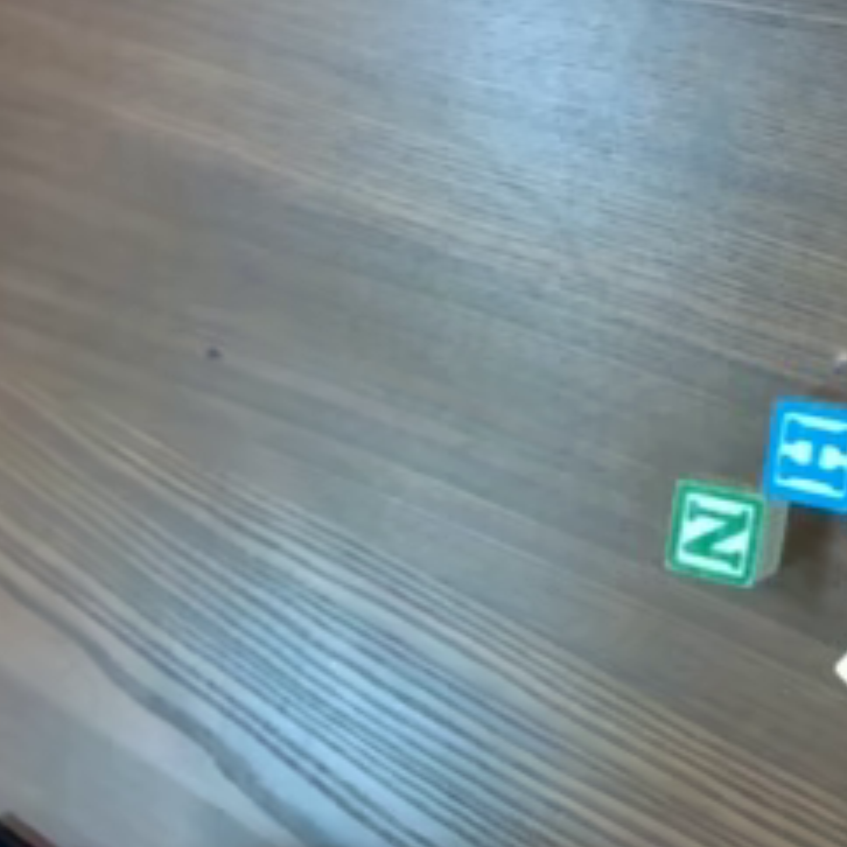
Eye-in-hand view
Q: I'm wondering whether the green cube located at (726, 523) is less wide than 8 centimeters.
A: yes
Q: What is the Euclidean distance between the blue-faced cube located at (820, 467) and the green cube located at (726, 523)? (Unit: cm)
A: 3.5 centimeters
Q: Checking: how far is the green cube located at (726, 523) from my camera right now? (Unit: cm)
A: 35.7 centimeters
